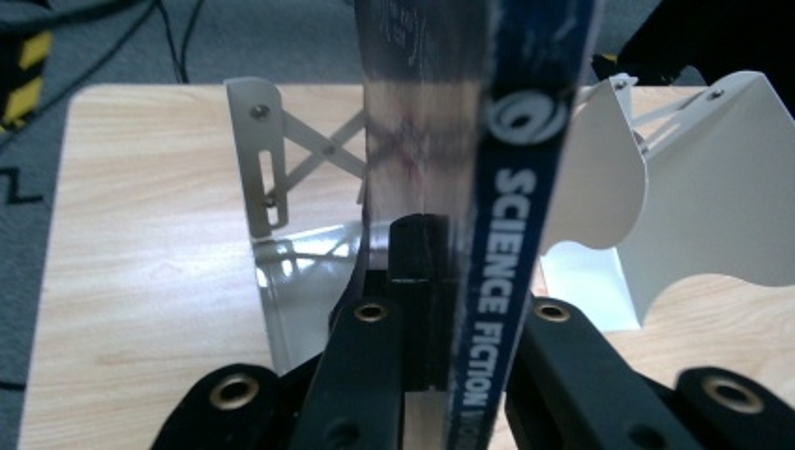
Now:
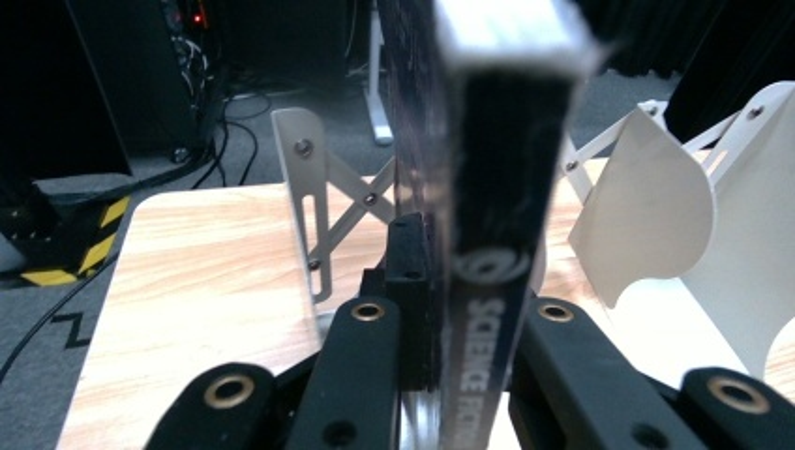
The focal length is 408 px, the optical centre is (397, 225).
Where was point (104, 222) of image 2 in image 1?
[23, 61]
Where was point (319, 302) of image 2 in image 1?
[276, 230]
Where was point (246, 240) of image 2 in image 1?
[200, 153]
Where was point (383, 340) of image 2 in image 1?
on the gripper
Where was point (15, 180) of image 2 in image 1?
out of view
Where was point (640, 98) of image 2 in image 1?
out of view
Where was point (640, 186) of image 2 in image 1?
[590, 159]
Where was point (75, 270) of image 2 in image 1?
[1, 119]
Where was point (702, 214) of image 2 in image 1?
[631, 205]
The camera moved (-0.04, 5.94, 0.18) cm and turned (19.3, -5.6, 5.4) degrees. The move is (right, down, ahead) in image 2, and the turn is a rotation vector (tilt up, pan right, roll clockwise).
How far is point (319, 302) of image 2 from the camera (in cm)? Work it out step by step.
Same point in image 1: (276, 230)
Lens distortion: small
Corrected for the turn = (276, 230) rotated by (-19.3, 5.6, -5.4) degrees = (320, 382)
Disparity in y = 382 − 302 = 80 px
Pixels from centre = 382 − 225 = 157 px
Depth = (focal length × move down − pixels from centre × move ahead) / disparity = (408 × 5.94 − 157 × 0.18) / 80 = (2423.52 − 28.26) / 80 = 2395.26 / 80 = 29.9 cm
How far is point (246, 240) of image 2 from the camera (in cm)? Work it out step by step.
Same point in image 1: (200, 153)
Lens distortion: small
Corrected for the turn = (200, 153) rotated by (-19.3, 5.6, -5.4) degrees = (247, 308)
Disparity in y = 308 − 240 = 68 px
Pixels from centre = 308 − 225 = 83 px
Depth = (focal length × move down − pixels from centre × move ahead) / disparity = (408 × 5.94 − 83 × 0.18) / 68 = (2423.52 − 14.94) / 68 = 2408.58 / 68 = 35.4 cm
